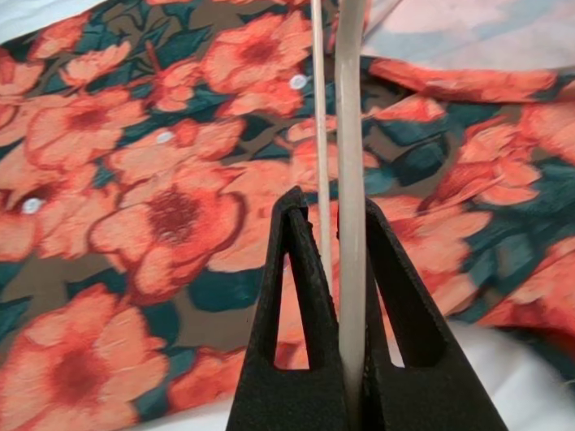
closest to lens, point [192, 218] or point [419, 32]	Point [192, 218].
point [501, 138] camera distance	29.0 cm.
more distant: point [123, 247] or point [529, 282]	Point [123, 247].
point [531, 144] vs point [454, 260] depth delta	3.9 cm.
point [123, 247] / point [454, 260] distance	19.5 cm.
